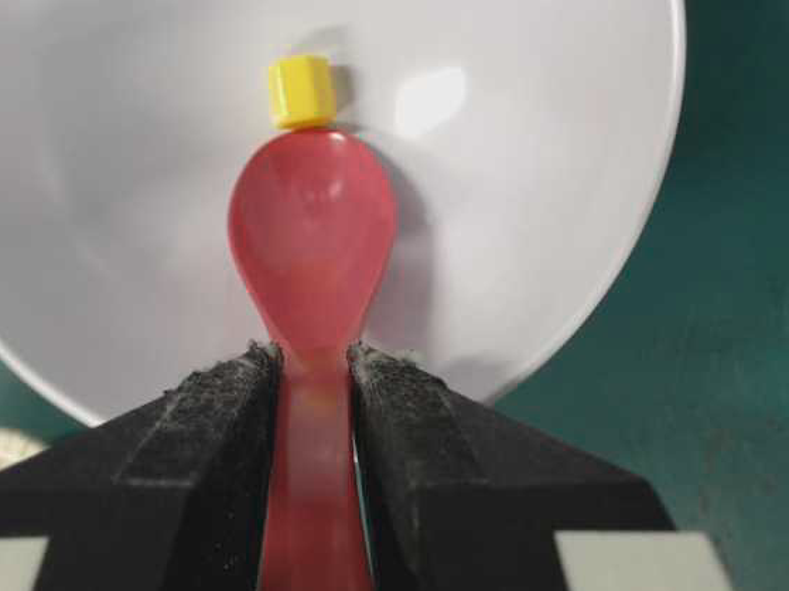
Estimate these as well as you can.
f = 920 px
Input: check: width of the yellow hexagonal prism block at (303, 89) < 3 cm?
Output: yes
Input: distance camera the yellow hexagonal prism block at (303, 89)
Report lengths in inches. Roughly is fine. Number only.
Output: 8
